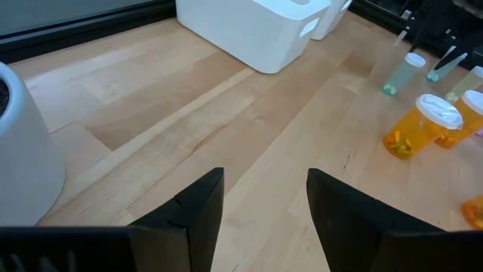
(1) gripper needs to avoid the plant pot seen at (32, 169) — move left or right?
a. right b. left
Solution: a
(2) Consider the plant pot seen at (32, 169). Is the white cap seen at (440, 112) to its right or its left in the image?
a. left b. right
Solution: b
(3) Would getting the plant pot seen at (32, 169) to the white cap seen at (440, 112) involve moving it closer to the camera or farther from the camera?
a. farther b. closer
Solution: a
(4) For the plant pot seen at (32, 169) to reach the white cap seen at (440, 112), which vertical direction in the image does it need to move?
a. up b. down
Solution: a
